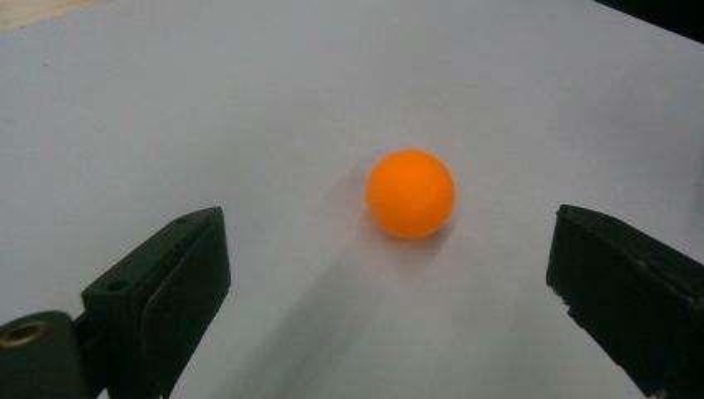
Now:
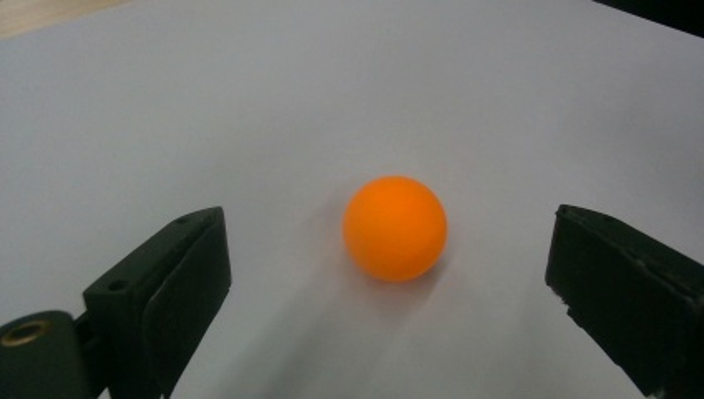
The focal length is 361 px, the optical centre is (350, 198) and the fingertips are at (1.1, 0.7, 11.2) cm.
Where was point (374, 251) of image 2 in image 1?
[393, 212]
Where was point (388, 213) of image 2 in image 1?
[406, 180]
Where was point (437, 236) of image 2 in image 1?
[446, 203]
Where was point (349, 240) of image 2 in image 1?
[371, 203]
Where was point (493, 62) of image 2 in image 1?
[496, 57]
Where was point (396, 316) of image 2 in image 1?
[408, 270]
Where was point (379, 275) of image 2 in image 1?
[395, 233]
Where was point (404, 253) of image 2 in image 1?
[418, 214]
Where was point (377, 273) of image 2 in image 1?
[394, 232]
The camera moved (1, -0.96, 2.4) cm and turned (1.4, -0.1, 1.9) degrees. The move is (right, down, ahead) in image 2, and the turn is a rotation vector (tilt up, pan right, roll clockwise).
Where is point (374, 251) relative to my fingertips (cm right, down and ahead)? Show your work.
Same point in image 1: (393, 212)
Lens distortion: small
With the camera's turn undone = (393, 212) rotated by (-1.4, 0.1, -1.9) degrees = (394, 219)
Disparity in y = 219 − 251 = -32 px
Pixels from centre = 219 − 198 = 21 px
Depth = (focal length × move down − pixels from centre × move ahead) / disparity = (361 × (-0.96) − 21 × 2.4) / (-32) = (-346.56 − 50.4) / (-32) = -396.96 / (-32) = 12.4 cm
Right of the camera = (x − centre x) × depth / focal length = (374 − 350) × 12.4 / 361 = 0.8 cm
Down from the camera = (y − centre y) × depth / focal length = (251 − 198) × 12.4 / 361 = 1.8 cm
Offset = (right, down, depth) − fingertips = (0.8, 1.8, 12.4) − (1.1, 0.7, 11.2) = (-0.3, 1.1, 1.2) cm
Would the fingertips close on that exact spot? maybe
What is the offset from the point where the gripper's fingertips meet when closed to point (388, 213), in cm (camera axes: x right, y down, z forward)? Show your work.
Same point in image 1: (406, 180)
Lens distortion: small
With the camera's turn undone = (406, 180) rotated by (-1.4, 0.1, -1.9) degrees = (406, 187)
Disparity in y = 187 − 213 = -26 px
Pixels from centre = 187 − 198 = -11 px
Depth = (focal length × move down − pixels from centre × move ahead) / disparity = (361 × (-0.96) − (-11) × 2.4) / (-26) = (-346.56 − (-26.4)) / (-26) = -320.16 / (-26) = 12.3 cm
Right of the camera = (x − centre x) × depth / focal length = (388 − 350) × 12.3 / 361 = 1.3 cm
Down from the camera = (y − centre y) × depth / focal length = (213 − 198) × 12.3 / 361 = 0.5 cm
Offset = (right, down, depth) − fingertips = (1.3, 0.5, 12.3) − (1.1, 0.7, 11.2) = (0.2, -0.2, 1.1) cm
Would the fingertips close on that exact spot? maybe
